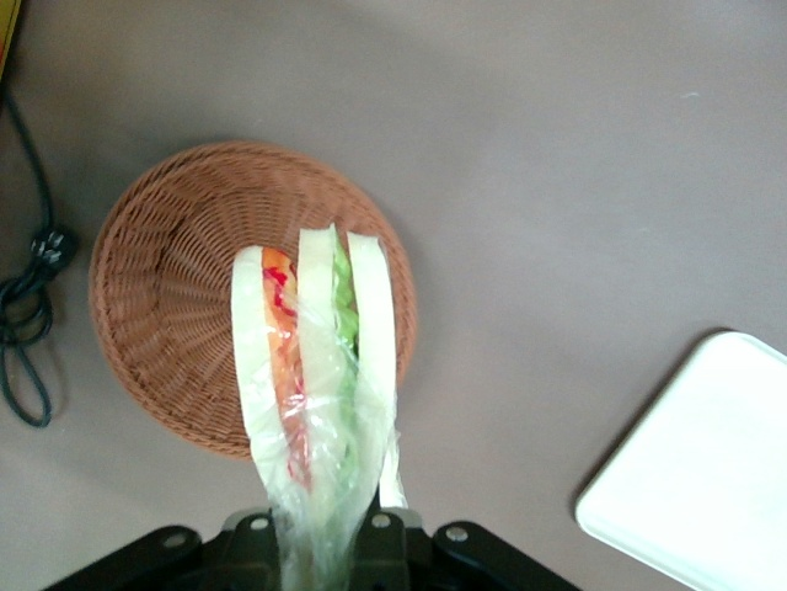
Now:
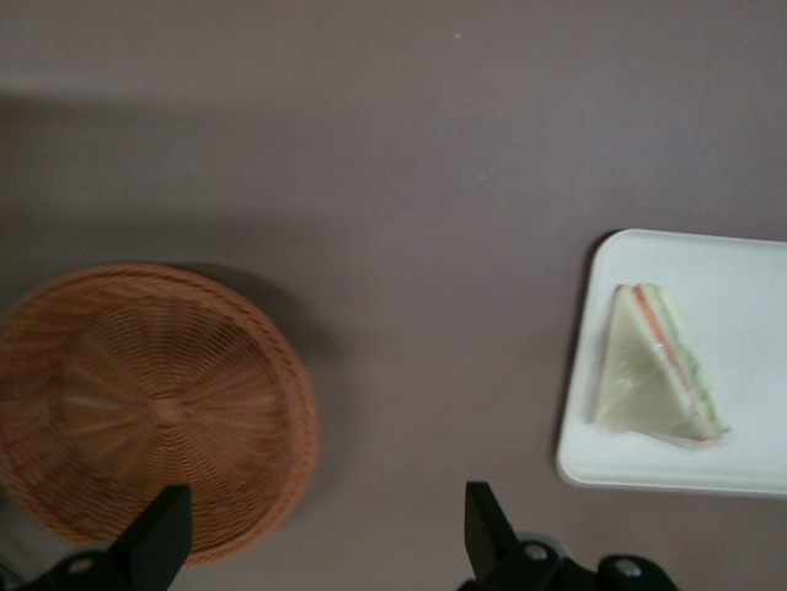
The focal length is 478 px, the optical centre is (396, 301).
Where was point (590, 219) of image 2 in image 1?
[715, 309]
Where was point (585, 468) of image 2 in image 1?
[595, 521]
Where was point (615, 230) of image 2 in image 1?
[731, 329]
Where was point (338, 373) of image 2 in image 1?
[428, 342]
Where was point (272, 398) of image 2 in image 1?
hidden
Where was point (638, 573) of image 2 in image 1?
on the gripper
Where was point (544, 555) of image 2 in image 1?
on the gripper
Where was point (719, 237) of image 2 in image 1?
out of view
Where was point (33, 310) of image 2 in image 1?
[200, 160]
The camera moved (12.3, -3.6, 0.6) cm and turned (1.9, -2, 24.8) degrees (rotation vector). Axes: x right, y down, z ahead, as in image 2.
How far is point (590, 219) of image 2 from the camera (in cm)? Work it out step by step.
Match in image 1: (715, 309)
Lens distortion: small
With the camera's turn undone = (715, 309) rotated by (-1.9, 2, -24.8) degrees = (715, 184)
Parallax in x = 715 - 590 = 125 px
Pixels from centre = 715 - 396 = 319 px
Depth = (focal length * move right - pixels from centre * move ahead) / parallax = (478 * 12.3 - 319 * 0.6) / 125 = (5879.4 - 191.4) / 125 = 5688 / 125 = 45.5 cm
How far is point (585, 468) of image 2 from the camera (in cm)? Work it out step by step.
Match in image 1: (595, 521)
Lens distortion: small
With the camera's turn undone = (595, 521) rotated by (-1.9, 2, -24.8) degrees = (697, 433)
Parallax in x = 697 - 585 = 112 px
Pixels from centre = 697 - 396 = 301 px
Depth = (focal length * move right - pixels from centre * move ahead) / parallax = (478 * 12.3 - 301 * 0.6) / 112 = (5879.4 - 180.6) / 112 = 5698.8 / 112 = 50.9 cm
